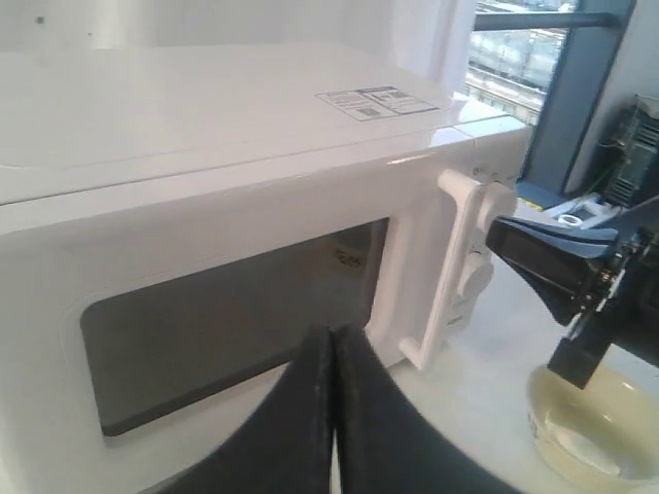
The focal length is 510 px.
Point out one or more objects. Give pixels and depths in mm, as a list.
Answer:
- bowl (582, 437): 457 mm

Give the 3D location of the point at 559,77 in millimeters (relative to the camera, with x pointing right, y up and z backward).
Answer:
(1039, 657, -2290)

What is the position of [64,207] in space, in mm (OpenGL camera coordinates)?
(-128, 8, -248)

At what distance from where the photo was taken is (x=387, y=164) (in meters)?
0.33

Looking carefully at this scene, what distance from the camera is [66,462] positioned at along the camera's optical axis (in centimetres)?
31.5

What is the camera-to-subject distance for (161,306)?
0.29 metres

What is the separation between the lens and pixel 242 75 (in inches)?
18.98

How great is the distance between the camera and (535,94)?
2429mm

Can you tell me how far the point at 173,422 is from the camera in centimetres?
36.2

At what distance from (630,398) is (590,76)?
6.818ft

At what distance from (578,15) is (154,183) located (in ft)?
7.05

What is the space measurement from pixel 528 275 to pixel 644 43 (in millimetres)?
2342

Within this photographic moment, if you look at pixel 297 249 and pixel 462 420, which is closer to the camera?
pixel 297 249

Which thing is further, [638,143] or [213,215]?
[638,143]

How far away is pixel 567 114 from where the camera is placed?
2.30 m

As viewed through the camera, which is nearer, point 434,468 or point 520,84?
point 434,468

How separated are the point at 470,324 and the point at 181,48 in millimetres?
447

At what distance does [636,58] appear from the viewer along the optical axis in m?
2.18
